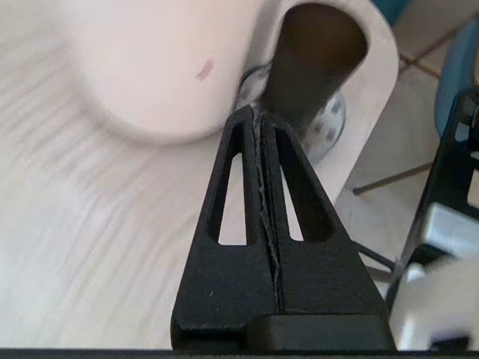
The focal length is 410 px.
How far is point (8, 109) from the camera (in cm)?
46.6
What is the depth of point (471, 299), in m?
0.33
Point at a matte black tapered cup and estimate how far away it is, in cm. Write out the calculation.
Location: (323, 45)
Opposite edges: (279, 39), (339, 88)
Size in pixels = √((339 - 279)² + (88 - 39)²) = 77 px
True size ≈ 6.8 cm
Distance = focal length × true size / size in pixels = 410 × 6.8 / 77 = 36.2 cm
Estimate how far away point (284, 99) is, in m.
0.39
